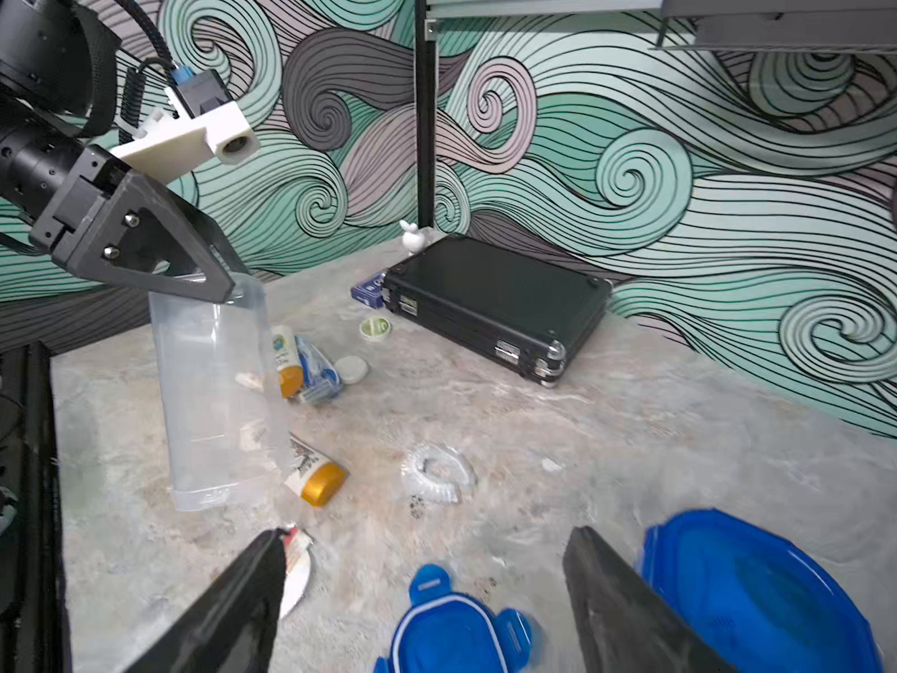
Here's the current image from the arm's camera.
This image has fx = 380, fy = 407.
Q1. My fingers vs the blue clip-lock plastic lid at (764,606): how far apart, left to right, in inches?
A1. 6.4 in right.

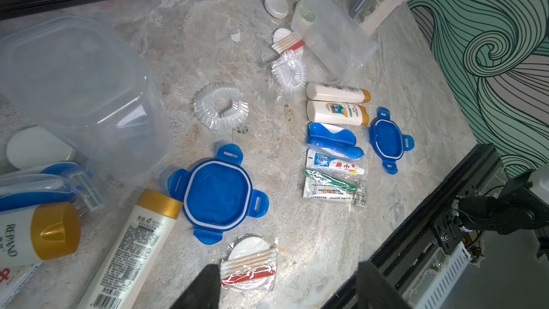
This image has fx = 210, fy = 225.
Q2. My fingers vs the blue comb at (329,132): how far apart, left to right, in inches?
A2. 2.9 in right.

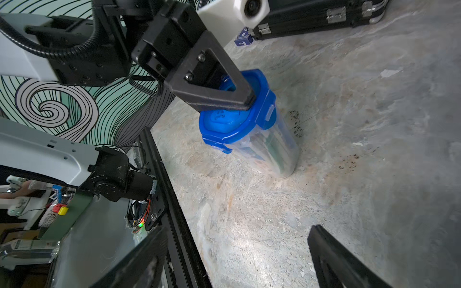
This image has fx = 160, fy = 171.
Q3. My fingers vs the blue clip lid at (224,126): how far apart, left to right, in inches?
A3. 0.4 in left.

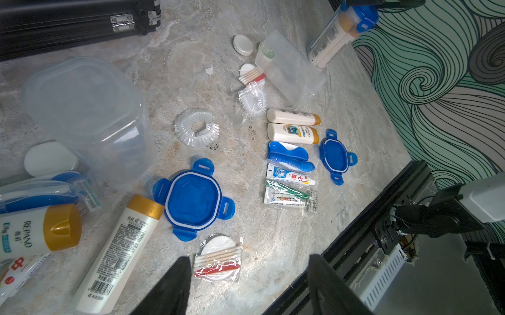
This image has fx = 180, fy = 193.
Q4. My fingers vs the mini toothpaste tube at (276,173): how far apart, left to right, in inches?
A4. 2.1 in right.

